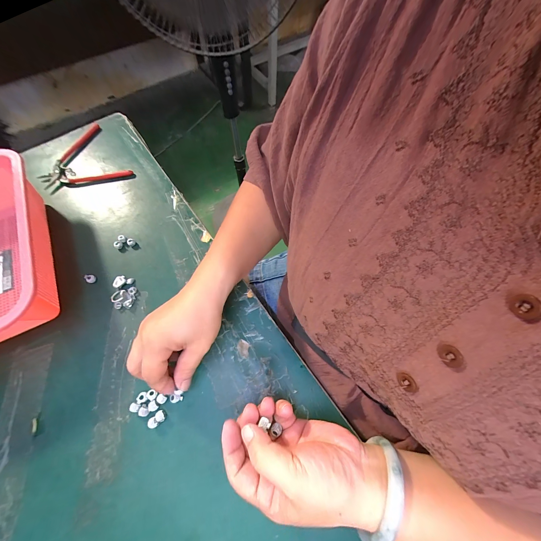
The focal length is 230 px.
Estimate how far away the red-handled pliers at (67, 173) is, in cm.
39.9
